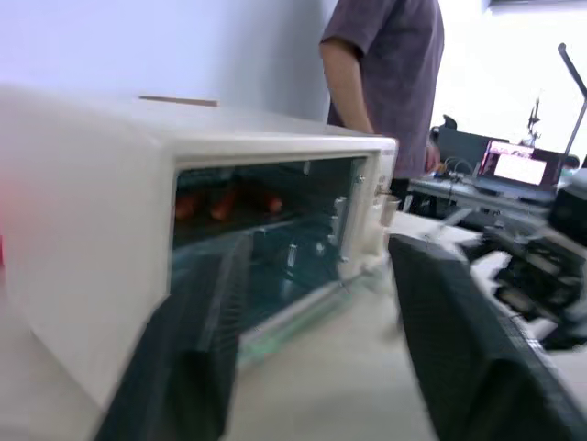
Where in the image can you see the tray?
(243, 215)

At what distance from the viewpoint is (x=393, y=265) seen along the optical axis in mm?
99

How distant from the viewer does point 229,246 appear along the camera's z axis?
3.36 inches

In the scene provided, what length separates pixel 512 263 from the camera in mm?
298

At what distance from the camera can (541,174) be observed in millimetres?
1516

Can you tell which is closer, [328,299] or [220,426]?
[220,426]

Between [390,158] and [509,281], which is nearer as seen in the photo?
[509,281]

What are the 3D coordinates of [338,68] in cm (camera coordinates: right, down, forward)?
(11.2, -37.9, 88.8)

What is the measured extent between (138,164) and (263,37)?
80.8cm

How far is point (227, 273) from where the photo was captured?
76mm

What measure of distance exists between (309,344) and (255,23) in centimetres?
75.7

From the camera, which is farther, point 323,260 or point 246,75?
point 246,75

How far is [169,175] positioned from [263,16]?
2.687 feet

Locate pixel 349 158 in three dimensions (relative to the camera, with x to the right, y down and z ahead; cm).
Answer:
(6.3, -7.1, 40.8)

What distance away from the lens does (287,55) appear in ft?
3.096

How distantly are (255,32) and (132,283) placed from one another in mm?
806

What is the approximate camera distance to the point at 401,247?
0.310 ft

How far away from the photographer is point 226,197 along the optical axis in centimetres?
41.2
